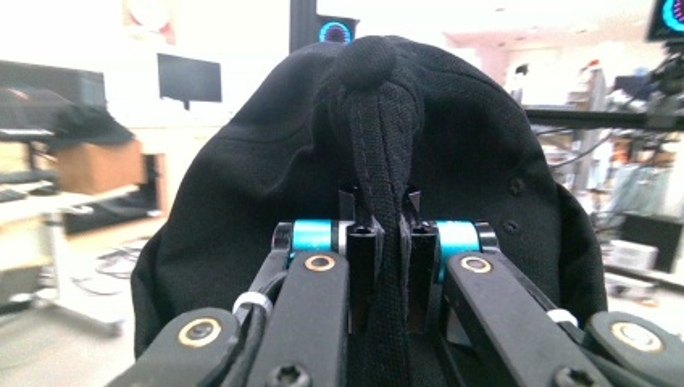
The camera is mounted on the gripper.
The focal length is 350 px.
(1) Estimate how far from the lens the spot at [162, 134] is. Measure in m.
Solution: about 2.585 metres
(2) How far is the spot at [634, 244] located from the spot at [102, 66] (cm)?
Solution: about 408.5 centimetres
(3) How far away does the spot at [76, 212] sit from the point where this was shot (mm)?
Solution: about 2264 millimetres
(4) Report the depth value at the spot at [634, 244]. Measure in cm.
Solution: about 252.9 centimetres
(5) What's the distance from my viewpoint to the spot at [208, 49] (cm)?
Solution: about 326.9 centimetres
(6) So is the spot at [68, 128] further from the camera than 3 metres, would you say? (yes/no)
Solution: no
